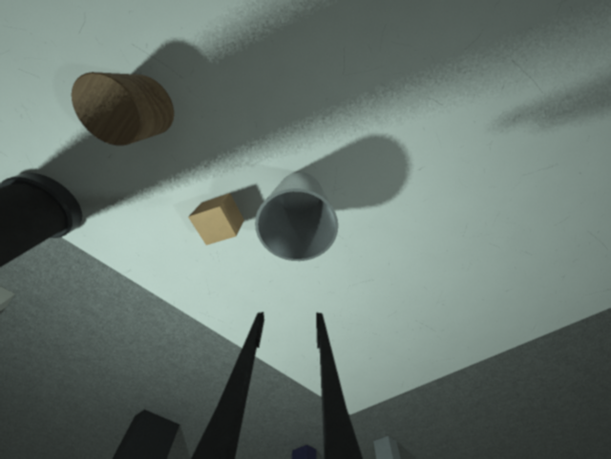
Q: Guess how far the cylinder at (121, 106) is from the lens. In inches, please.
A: about 8.9 inches
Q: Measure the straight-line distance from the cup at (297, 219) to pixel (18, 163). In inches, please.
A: about 14.3 inches
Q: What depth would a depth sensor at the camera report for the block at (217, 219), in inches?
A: about 12.1 inches
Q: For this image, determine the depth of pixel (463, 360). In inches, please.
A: about 20.0 inches
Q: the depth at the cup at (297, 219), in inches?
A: about 13.2 inches
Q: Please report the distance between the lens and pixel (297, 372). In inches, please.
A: about 21.3 inches
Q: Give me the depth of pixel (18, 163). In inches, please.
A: about 12.7 inches
